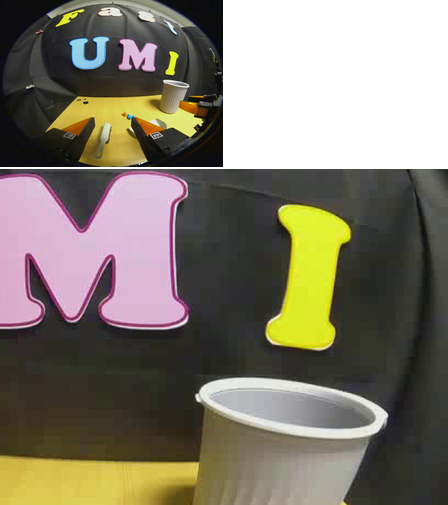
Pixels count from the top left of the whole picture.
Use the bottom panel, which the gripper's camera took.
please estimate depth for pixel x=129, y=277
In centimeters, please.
58.9

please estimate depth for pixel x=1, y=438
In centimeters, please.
56.7

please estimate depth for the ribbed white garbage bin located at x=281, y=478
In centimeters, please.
30.5

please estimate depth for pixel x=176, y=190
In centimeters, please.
58.6

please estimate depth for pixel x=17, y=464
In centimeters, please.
55.5

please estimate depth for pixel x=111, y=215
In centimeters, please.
55.8

